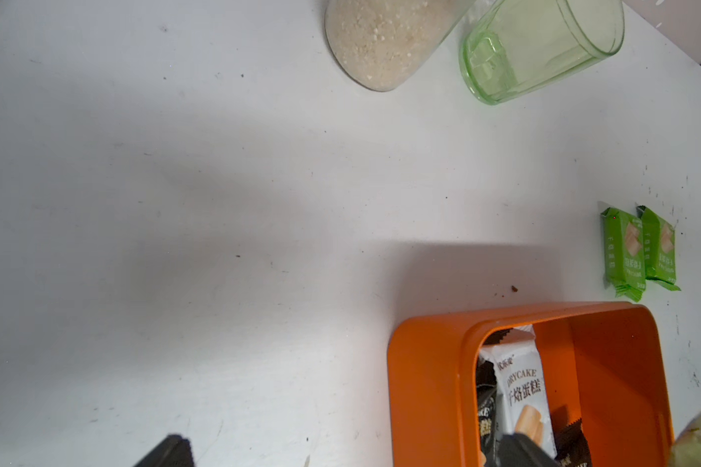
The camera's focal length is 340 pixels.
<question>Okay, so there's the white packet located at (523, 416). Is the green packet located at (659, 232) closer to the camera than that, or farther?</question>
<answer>farther</answer>
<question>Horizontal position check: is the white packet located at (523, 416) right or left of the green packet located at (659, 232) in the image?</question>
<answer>left</answer>
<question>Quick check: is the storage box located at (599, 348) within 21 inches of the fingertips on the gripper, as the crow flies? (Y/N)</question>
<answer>Y</answer>
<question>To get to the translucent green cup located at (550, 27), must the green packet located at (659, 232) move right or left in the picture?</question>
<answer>left</answer>
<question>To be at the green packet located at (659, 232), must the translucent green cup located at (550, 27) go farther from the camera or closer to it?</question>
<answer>farther</answer>
